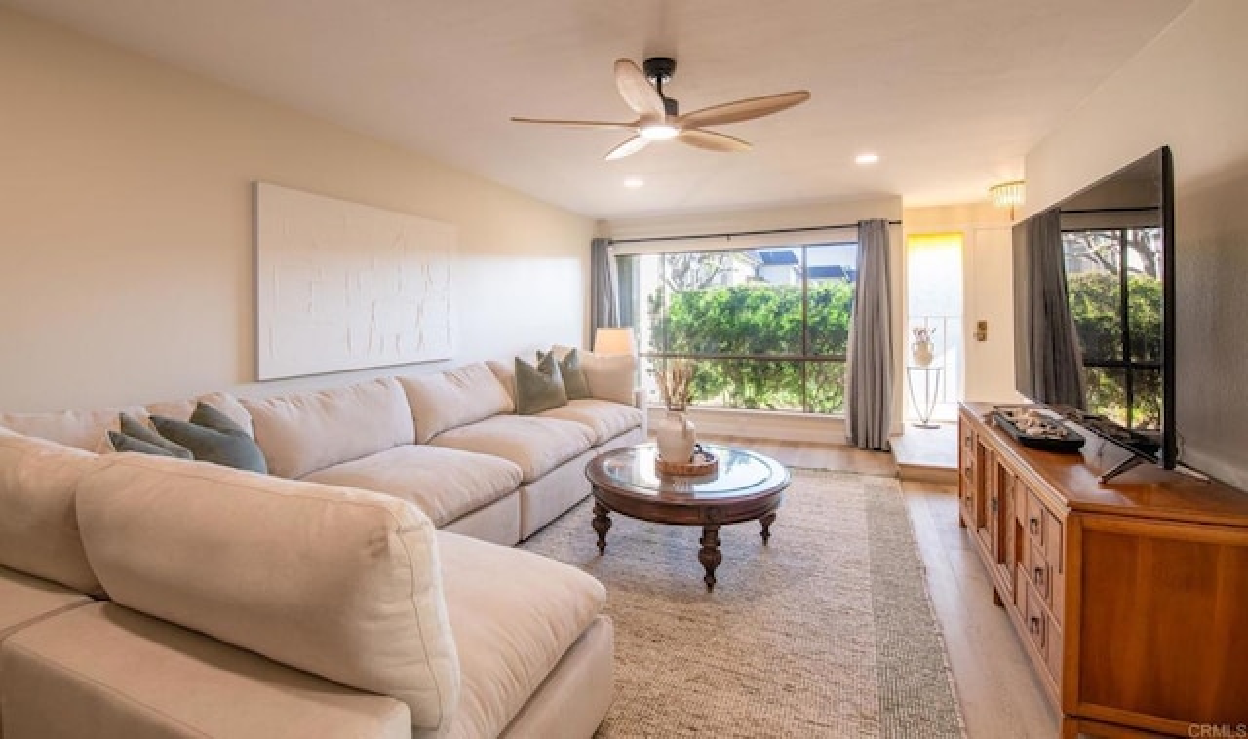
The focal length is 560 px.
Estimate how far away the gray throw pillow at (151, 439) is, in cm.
183.7
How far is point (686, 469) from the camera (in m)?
2.914
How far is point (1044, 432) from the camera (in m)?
2.305
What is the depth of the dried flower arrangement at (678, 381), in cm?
303.3
